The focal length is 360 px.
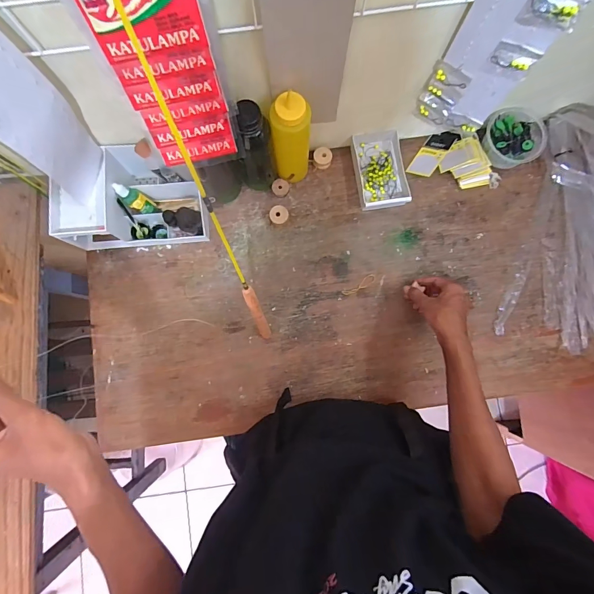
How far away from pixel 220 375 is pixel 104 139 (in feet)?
1.40

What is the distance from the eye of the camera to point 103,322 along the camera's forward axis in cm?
63.8

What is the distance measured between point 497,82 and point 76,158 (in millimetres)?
585

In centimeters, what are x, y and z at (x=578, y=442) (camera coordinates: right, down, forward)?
(71.2, 36.8, 90.2)

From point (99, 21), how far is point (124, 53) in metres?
0.03

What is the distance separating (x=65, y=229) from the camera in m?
0.58

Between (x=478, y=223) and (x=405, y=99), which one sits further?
(x=478, y=223)

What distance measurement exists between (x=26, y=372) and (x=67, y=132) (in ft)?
1.19

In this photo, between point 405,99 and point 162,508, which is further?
point 162,508

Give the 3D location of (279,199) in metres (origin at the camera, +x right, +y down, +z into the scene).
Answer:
(-0.033, -0.182, 0.666)

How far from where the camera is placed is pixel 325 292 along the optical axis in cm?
64.8

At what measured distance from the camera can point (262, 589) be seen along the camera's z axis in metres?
0.26

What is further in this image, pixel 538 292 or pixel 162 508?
pixel 162 508

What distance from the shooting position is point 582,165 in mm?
622

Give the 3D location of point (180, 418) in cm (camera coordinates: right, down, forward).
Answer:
(-20.1, 21.0, 61.5)

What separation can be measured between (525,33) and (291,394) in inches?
22.78

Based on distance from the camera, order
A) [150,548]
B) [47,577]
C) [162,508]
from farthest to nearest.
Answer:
[162,508] → [47,577] → [150,548]

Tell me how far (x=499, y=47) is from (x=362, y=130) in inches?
9.84

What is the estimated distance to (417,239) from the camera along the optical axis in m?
0.66

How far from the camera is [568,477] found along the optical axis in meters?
1.32

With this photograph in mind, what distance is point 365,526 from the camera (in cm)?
30.6

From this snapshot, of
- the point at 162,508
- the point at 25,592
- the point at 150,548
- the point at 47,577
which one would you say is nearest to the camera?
the point at 150,548

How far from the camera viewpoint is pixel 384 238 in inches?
25.88
